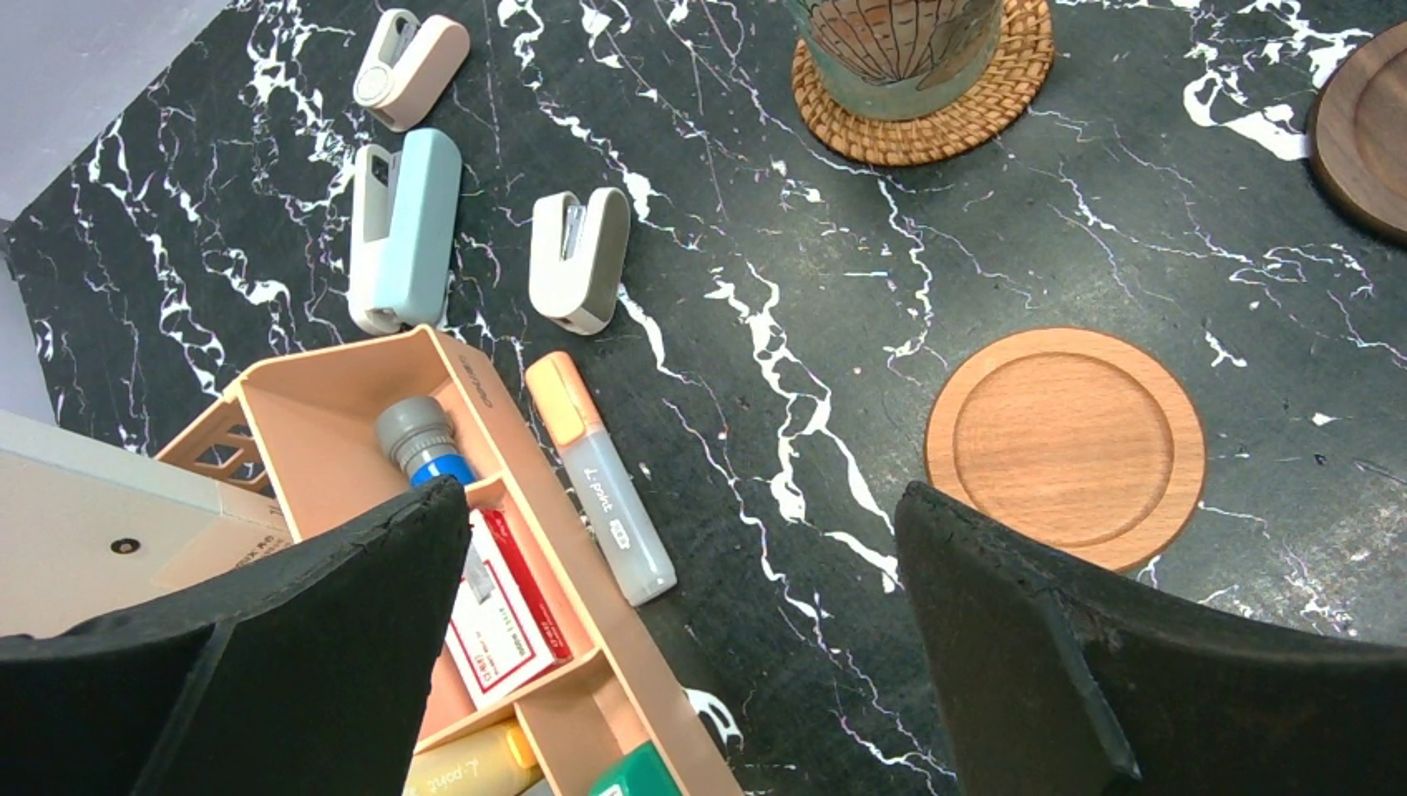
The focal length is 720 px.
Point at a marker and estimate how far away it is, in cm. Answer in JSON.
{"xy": [628, 538], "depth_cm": 29.2}
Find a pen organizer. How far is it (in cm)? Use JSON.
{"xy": [281, 438], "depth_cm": 27.6}
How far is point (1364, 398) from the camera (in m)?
0.229
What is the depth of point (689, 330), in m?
0.317
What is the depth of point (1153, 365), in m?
0.245
